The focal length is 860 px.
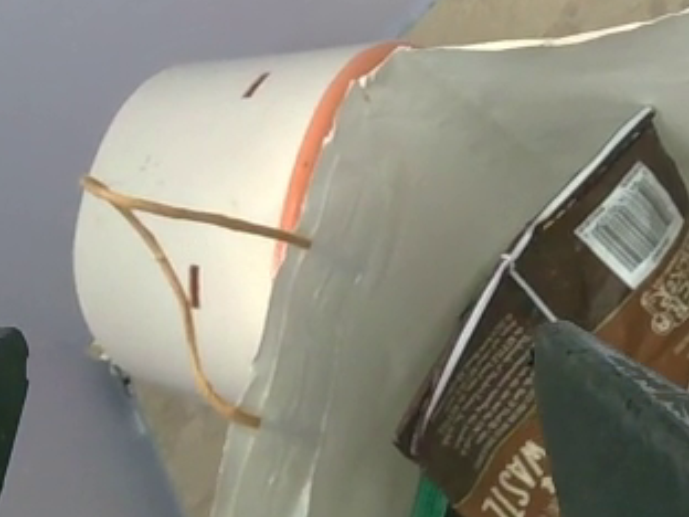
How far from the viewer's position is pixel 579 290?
1.142ft

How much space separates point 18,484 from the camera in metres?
0.644

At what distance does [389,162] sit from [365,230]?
1.24 inches

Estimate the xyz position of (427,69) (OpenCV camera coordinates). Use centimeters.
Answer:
(3.4, -7.8, 34.8)

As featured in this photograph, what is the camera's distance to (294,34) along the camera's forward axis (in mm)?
707

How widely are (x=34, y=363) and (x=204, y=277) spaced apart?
0.395m

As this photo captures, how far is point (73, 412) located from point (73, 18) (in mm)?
347

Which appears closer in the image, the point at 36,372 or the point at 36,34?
the point at 36,34

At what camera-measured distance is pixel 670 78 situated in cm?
31.7

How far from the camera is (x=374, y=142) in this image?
1.185 feet

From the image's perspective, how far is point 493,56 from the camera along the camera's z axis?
32.7cm

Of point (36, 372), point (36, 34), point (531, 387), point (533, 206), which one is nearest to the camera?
point (531, 387)

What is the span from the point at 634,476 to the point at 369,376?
27.7 cm

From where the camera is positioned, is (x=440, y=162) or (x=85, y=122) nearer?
(x=440, y=162)

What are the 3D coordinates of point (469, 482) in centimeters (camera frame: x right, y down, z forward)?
(4.6, 8.2, 32.5)

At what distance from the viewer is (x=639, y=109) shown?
0.350 metres

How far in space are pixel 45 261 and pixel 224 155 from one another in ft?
1.203

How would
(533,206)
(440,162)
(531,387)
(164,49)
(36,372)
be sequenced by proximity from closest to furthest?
(531,387), (440,162), (533,206), (164,49), (36,372)

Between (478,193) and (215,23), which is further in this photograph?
(215,23)

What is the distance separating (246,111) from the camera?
45.2cm

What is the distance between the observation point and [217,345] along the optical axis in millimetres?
443

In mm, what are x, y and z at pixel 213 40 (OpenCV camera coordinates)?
(-105, -174, 675)

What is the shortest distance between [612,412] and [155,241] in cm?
37.1
